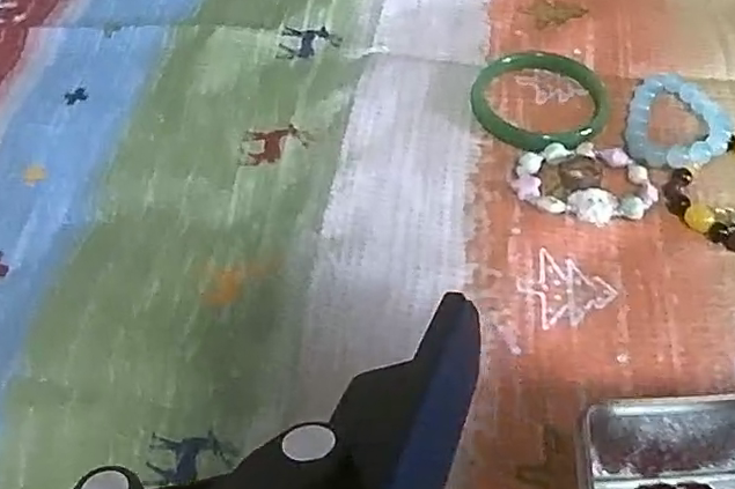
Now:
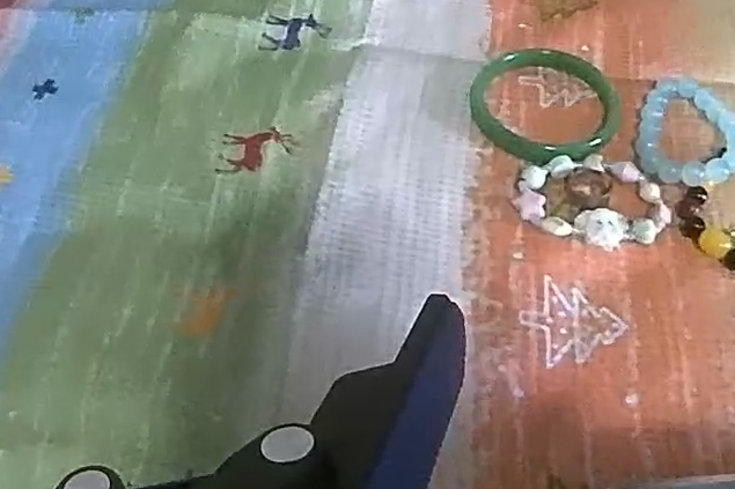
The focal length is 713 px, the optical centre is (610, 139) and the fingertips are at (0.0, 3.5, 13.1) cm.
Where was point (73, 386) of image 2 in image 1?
[101, 352]
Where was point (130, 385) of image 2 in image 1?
[156, 349]
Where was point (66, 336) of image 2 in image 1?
[95, 311]
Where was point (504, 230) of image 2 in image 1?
[503, 210]
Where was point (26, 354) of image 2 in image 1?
[57, 327]
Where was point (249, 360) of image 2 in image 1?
[268, 324]
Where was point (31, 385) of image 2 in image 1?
[62, 353]
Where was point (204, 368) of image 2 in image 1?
[226, 332]
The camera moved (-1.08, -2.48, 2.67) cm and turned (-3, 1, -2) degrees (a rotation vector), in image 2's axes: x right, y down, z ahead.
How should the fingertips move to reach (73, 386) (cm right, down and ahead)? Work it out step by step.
Match in image 1: (101, 352)
Lens distortion: too large to triangulate
Depth by eye: about 19.4 cm
Right of the camera: about -19.7 cm
Down from the camera: about 9.0 cm
Offset = (right, down, depth) - fingertips = (-19.7, 9.0, 19.4) - (0.0, 3.5, 13.1) = (-19.7, 5.5, 6.3) cm
Between the fingers? no
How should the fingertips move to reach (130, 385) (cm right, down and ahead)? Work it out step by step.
Match in image 1: (156, 349)
Lens distortion: too large to triangulate
Depth by eye: about 20.3 cm
Right of the camera: about -17.3 cm
Down from the camera: about 8.9 cm
Offset = (right, down, depth) - fingertips = (-17.3, 8.9, 20.3) - (0.0, 3.5, 13.1) = (-17.3, 5.4, 7.2) cm
Between the fingers? no
